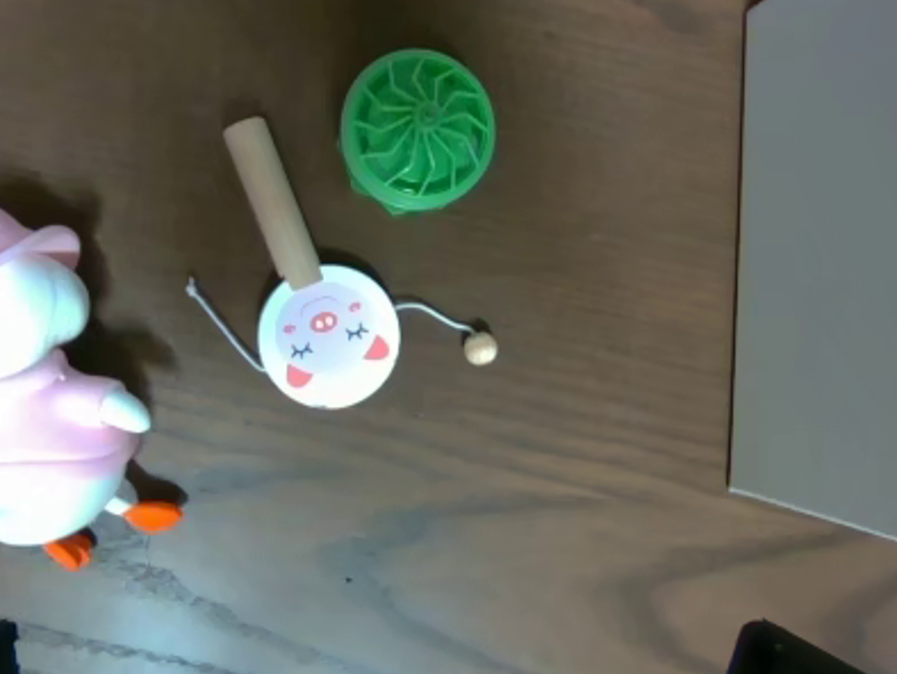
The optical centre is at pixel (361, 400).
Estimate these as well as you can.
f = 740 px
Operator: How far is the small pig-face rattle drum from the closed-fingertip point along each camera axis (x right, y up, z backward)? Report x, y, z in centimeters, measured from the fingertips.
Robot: (-1.2, 5.8, -16.1)
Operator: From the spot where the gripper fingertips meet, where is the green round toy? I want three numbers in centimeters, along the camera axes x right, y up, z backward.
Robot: (2.0, 12.0, -14.2)
